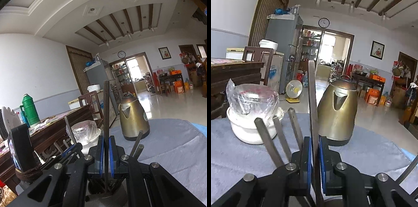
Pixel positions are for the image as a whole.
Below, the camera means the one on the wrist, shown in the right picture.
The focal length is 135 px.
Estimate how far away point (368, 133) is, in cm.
60.2
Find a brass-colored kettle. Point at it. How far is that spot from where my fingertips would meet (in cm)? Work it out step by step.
Where the fingertips would meet: at (312, 141), depth: about 13.1 cm
Brass-colored kettle: at (338, 110), depth: about 43.2 cm
Ahead = object depth - fingertip depth = 43.2 - 13.1 = 30.1 cm
Right of the fingertips: about 8.3 cm
Down from the fingertips: about -2.0 cm
Total distance = sqrt(ahead^2 + right^2 + down^2) = sqrt(30.1^2 + 8.3^2 + (-2.0)^2) = 31.3 cm
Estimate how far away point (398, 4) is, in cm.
219.9
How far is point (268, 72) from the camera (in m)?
1.479
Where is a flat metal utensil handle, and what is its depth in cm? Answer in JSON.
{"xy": [312, 95], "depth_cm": 12.5}
